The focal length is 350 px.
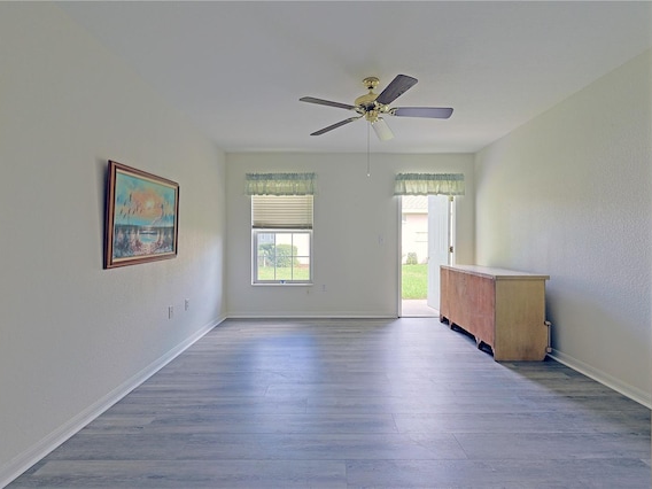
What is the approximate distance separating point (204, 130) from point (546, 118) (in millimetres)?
3748

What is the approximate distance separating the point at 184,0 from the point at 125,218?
152 centimetres

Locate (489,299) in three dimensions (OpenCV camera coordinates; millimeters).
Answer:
(1661, 553, 3533)

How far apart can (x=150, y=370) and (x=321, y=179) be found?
3366mm

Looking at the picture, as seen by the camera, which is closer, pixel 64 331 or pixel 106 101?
pixel 64 331

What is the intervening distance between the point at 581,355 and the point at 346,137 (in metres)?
3.36

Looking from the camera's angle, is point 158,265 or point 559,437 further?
point 158,265

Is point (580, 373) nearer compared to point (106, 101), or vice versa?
point (106, 101)

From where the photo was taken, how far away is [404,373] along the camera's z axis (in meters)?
3.08

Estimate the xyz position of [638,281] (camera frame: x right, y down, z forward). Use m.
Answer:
(2.26, 0.27, 2.51)

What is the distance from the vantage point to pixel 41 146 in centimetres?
189

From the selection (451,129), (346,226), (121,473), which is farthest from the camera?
(346,226)

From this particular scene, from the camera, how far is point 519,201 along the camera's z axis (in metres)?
4.09

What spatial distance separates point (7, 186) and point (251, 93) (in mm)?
1957

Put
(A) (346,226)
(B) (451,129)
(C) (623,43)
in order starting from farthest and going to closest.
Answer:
(A) (346,226) > (B) (451,129) > (C) (623,43)

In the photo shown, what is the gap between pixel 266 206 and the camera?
534 centimetres

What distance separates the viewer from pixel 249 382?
289 centimetres

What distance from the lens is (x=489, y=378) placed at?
2.97 metres

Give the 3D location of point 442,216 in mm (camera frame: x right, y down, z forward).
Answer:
(1878, -453, 5611)

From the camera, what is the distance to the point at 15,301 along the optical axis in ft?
5.70

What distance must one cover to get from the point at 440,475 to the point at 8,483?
2133mm

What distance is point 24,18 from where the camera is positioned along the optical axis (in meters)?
1.79

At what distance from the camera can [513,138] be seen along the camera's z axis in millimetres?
4183
